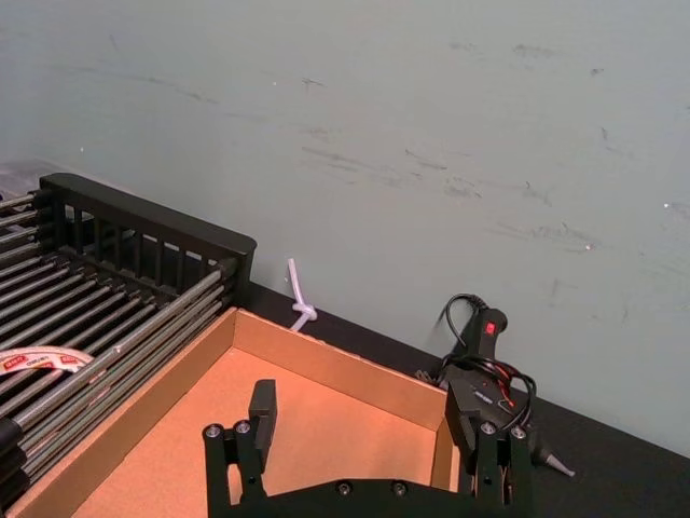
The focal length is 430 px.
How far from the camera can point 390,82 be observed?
0.366 m

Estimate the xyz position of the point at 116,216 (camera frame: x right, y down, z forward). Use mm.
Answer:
(-202, -43, 370)

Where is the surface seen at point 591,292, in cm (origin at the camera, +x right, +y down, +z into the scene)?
(21.9, 2.5, 37.8)

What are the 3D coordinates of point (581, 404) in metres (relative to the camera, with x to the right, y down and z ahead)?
(0.233, 0.138, 0.419)

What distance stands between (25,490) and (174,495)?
0.076 metres

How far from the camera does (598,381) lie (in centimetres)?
40.5

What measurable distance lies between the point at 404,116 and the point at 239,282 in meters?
0.202

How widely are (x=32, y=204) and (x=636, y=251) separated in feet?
1.725

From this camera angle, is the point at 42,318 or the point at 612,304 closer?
the point at 42,318

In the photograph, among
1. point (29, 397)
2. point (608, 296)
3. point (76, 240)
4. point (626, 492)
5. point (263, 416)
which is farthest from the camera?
point (76, 240)

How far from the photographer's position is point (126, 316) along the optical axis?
14.45 inches

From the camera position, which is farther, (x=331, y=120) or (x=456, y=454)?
(x=331, y=120)

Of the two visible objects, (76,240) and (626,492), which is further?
(76,240)

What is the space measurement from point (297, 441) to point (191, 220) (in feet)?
0.682

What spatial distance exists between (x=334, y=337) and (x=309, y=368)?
7.2cm

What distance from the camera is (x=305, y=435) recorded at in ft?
1.013

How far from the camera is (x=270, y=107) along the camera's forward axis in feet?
1.328

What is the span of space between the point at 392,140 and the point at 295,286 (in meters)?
0.178

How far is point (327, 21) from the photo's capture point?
14.32 inches

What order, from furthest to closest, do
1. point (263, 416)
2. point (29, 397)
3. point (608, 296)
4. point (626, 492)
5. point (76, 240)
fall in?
point (76, 240) > point (608, 296) > point (626, 492) > point (29, 397) > point (263, 416)

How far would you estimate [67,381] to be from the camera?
0.207 meters

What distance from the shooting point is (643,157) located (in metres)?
0.329

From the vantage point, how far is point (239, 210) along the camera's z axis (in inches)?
17.98
